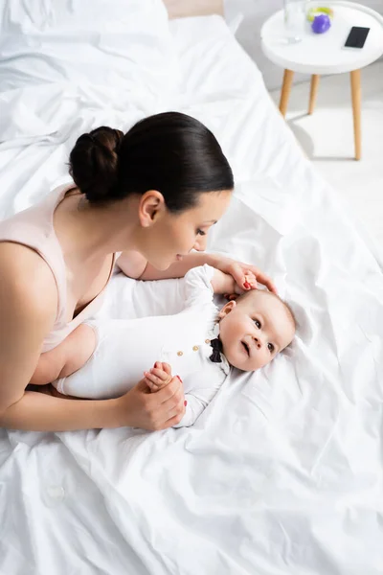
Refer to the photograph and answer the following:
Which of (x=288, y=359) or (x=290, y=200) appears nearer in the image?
(x=288, y=359)

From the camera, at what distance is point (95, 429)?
1.11 meters

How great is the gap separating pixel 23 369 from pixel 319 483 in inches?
20.9

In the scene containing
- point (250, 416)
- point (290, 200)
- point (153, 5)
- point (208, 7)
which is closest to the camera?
point (250, 416)

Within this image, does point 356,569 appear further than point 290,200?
No

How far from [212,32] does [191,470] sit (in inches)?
68.4

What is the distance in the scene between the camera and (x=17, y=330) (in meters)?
0.92

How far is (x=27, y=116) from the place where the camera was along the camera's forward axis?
1723 millimetres

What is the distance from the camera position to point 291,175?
1.64m

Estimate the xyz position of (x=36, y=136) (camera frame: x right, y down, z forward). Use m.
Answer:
(-0.45, -0.44, 1.71)

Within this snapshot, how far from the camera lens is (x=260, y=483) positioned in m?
1.00

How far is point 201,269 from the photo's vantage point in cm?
134

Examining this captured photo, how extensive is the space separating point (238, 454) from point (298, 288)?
459 millimetres

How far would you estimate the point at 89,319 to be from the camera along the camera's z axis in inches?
48.7

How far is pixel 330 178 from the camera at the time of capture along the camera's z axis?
7.97ft

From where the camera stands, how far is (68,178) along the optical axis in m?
1.59

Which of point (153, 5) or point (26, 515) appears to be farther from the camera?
point (153, 5)

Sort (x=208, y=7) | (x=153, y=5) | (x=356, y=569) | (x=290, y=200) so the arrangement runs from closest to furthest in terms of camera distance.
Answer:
(x=356, y=569) < (x=290, y=200) < (x=153, y=5) < (x=208, y=7)

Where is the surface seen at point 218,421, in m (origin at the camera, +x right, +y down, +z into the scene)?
(0.05, 0.25, 1.10)

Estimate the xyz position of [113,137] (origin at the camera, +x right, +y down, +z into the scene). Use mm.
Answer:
(-123, -236, 929)

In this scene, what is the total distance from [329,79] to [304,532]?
2510 mm

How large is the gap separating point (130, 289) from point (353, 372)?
53cm

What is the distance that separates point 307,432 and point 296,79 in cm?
225
